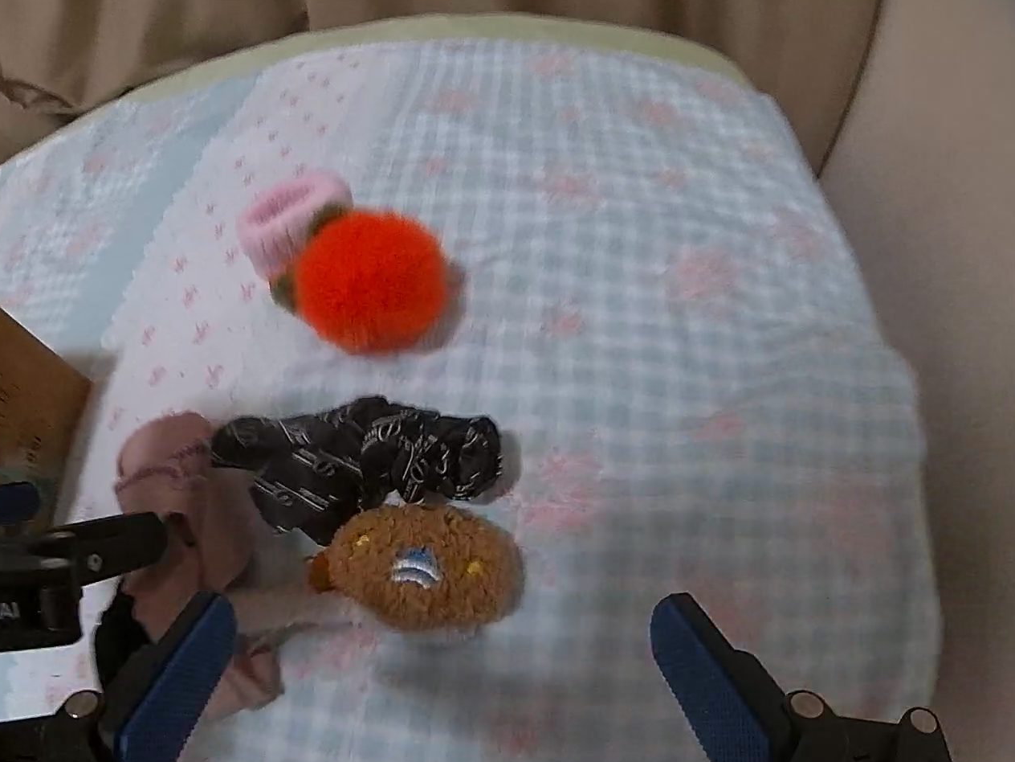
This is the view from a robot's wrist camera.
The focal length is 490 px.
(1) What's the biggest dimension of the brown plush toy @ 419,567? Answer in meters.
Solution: Somewhere around 0.083 meters.
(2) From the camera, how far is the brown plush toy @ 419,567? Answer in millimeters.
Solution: It's 170 millimeters away.
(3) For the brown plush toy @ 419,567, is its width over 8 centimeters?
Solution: no
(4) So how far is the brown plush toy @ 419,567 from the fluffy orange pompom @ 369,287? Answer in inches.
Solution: Looks like 4.8 inches.
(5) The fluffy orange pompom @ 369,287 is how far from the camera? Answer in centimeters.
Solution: 20.7 centimeters or so.
